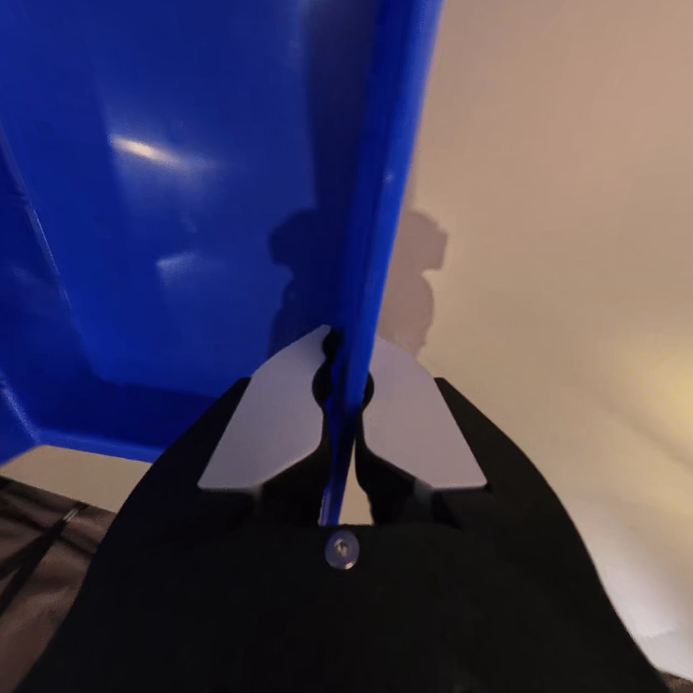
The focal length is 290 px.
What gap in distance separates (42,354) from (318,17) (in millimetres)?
236

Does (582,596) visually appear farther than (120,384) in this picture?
No

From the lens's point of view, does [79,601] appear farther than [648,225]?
No

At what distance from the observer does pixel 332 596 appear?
0.147 feet

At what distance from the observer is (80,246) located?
0.176m

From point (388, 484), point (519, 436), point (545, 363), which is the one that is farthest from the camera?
point (519, 436)

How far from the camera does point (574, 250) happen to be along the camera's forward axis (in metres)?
0.153

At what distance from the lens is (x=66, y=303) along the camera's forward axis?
194 millimetres

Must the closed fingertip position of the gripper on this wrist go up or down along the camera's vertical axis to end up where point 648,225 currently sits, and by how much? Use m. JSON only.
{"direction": "up", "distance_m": 0.054}

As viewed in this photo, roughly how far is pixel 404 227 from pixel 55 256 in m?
0.213

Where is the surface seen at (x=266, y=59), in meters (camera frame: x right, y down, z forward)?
(-0.035, -0.124, 0.126)

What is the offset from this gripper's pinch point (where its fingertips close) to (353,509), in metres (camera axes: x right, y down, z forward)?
(0.009, 0.167, 0.143)

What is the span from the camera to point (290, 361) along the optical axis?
0.345ft

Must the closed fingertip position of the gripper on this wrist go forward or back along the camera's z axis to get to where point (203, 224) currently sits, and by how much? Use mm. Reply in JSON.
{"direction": "forward", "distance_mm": 19}

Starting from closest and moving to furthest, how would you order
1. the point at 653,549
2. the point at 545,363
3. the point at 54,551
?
1. the point at 545,363
2. the point at 653,549
3. the point at 54,551

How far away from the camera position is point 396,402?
8.7 centimetres

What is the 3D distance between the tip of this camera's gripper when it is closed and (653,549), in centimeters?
37.0

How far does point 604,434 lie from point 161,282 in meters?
0.322

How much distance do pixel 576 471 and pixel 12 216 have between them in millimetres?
414

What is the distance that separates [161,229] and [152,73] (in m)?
0.069

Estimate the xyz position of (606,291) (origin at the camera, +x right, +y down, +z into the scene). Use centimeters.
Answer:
(14.4, -3.1, 16.1)

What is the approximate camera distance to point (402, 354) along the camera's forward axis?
10.9 centimetres

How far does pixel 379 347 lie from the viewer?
113 mm

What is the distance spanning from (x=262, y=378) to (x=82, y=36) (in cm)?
17.4

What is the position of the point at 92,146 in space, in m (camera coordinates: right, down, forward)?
(-0.131, -0.103, 0.149)

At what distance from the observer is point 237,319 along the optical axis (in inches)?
7.57

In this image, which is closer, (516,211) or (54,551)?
(516,211)
